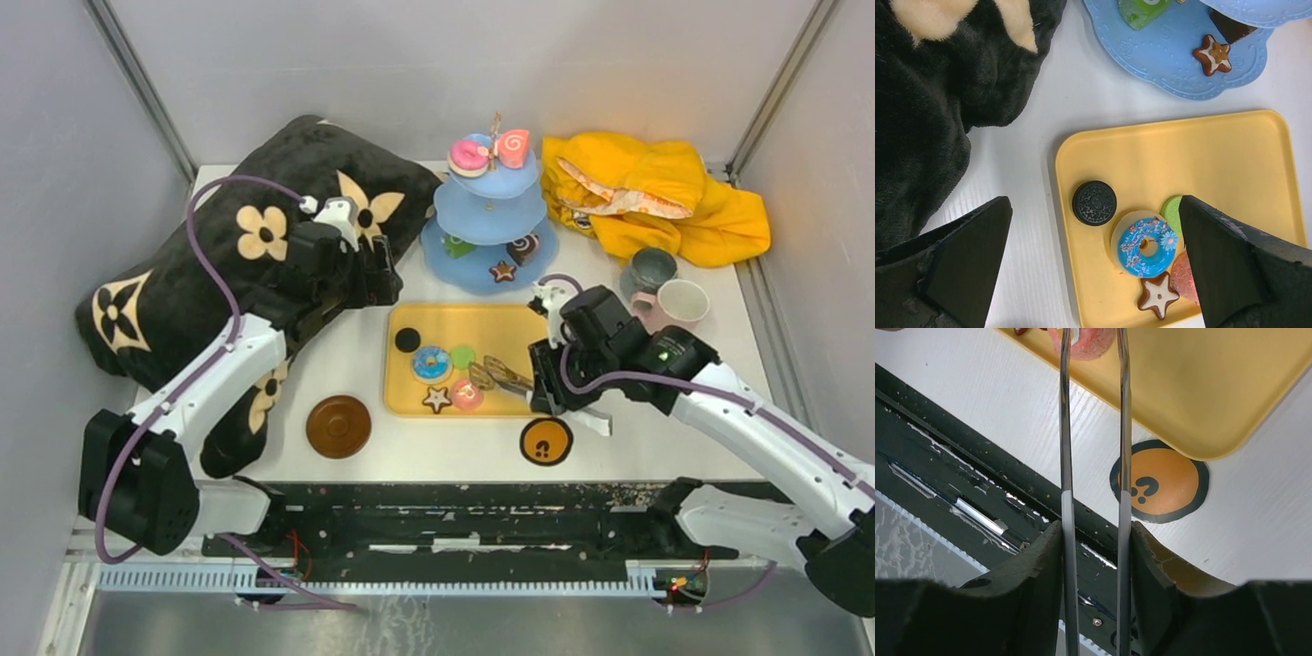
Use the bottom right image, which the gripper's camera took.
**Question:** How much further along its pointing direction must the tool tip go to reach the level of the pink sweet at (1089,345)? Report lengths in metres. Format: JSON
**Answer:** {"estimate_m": 0.157}

